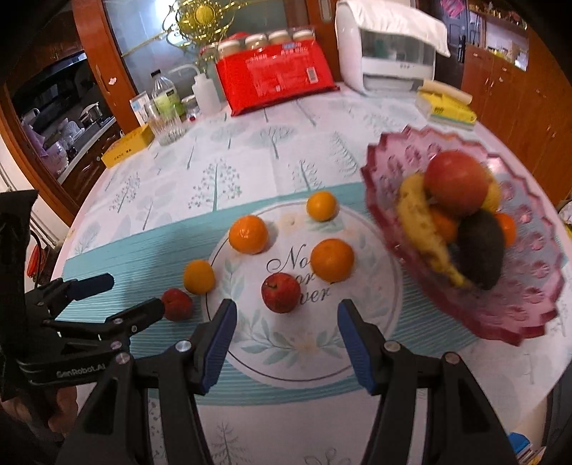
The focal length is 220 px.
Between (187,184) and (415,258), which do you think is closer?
(415,258)

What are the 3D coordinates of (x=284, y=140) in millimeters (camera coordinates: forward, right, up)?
(351, -4, 184)

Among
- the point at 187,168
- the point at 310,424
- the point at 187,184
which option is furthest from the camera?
the point at 187,168

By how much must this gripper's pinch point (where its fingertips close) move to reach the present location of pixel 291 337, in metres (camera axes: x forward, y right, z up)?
(0.049, 0.003, -0.042)

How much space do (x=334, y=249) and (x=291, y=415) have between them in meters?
0.146

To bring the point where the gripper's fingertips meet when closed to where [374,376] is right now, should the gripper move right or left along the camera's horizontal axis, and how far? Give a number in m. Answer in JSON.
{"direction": "right", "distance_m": 0.030}

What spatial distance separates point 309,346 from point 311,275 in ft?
0.222

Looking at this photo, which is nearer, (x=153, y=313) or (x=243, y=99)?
(x=153, y=313)

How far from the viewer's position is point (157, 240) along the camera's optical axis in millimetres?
267

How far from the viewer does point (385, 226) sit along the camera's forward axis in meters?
0.147

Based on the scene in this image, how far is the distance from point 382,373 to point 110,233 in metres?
0.433

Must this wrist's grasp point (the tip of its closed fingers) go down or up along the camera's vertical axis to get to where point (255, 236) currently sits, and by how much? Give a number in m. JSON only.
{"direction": "up", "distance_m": 0.045}

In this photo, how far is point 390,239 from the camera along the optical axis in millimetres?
137

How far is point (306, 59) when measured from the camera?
1.291 ft

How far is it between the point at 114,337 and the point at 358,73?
0.632m

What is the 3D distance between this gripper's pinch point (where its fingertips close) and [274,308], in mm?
53

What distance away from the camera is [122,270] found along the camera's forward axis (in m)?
0.249

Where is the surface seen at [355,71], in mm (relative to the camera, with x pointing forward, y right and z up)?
(398, 173, 438)

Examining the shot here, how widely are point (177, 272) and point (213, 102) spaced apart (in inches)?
19.68

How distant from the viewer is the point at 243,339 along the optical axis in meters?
0.182

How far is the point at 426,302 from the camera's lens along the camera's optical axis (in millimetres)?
172

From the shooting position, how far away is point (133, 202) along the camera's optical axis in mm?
334

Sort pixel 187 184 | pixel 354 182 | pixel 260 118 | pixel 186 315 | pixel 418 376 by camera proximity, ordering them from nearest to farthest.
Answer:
pixel 418 376 → pixel 186 315 → pixel 354 182 → pixel 187 184 → pixel 260 118

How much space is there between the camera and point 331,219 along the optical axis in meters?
0.240

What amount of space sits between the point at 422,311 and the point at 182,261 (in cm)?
26.4

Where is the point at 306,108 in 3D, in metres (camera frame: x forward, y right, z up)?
(0.424, 0.046, 0.312)
